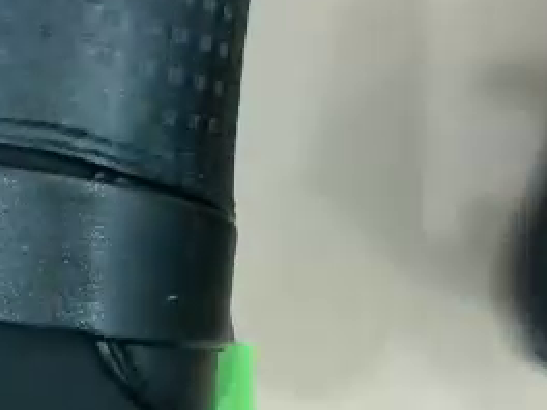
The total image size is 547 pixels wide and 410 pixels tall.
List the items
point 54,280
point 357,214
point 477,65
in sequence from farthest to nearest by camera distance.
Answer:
point 357,214 > point 477,65 > point 54,280

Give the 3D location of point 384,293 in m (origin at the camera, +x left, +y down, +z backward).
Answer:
(-0.049, 0.038, -0.327)

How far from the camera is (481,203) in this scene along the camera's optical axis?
31.2cm

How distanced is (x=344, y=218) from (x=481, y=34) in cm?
9.8

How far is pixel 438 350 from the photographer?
327mm

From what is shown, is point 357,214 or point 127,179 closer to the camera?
point 127,179

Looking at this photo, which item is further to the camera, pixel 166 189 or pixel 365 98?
pixel 365 98

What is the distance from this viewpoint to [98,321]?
0.091 metres

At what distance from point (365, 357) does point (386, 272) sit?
0.041 metres

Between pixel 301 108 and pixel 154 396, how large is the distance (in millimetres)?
235

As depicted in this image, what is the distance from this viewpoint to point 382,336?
33.0 centimetres

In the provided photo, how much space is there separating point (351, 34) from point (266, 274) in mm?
112

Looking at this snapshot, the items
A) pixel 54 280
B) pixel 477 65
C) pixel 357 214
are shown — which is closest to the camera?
pixel 54 280

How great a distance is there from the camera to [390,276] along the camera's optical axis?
0.325 metres

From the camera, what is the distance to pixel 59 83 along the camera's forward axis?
91 mm

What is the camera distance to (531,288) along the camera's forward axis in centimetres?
24.1

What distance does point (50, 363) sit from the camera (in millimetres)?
90

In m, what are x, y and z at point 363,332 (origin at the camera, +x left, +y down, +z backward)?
(-0.041, 0.057, -0.332)

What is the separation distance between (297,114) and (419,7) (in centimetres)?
6.9

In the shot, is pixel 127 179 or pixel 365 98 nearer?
pixel 127 179

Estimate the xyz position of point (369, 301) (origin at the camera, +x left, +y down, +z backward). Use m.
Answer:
(-0.043, 0.042, -0.329)

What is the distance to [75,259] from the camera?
89 millimetres

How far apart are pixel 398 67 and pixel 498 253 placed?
9.0cm
